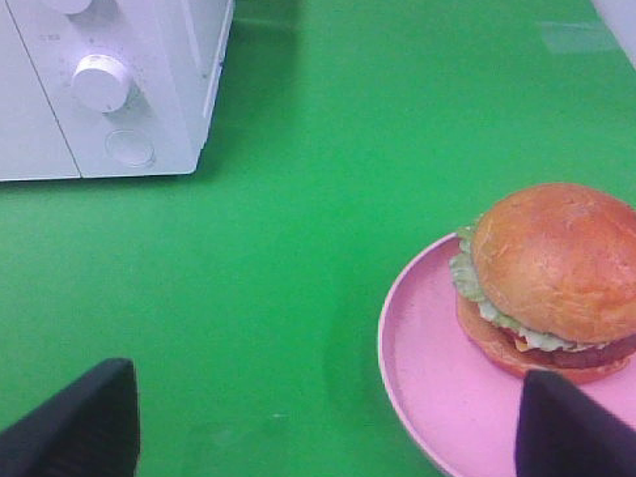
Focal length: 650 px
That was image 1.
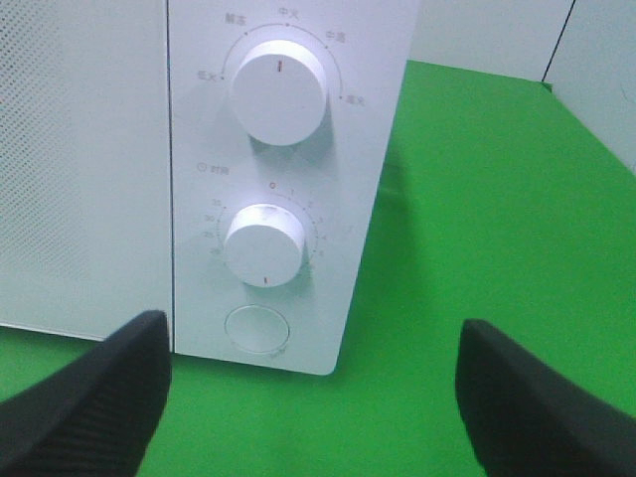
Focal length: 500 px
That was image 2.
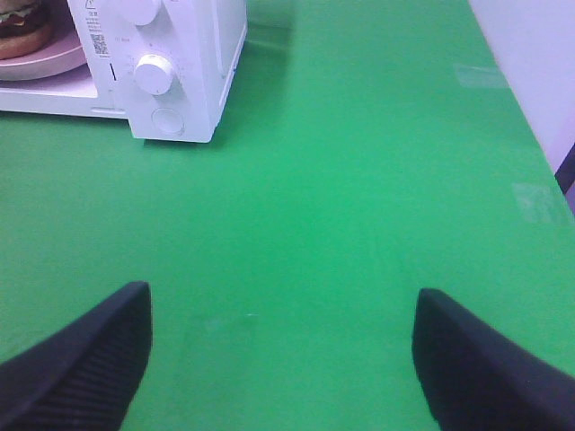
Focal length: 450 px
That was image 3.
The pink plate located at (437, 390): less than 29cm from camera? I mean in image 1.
No.
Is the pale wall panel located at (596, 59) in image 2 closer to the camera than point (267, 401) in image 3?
No.
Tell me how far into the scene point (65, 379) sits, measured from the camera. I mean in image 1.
41.0cm.
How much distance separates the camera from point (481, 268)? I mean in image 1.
35.9cm.
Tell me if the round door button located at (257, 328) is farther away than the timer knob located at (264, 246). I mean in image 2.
Yes.
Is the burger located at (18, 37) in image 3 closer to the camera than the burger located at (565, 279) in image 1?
No.
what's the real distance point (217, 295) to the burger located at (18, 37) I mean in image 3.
42.6cm.
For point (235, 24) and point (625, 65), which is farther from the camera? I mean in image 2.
Point (625, 65).
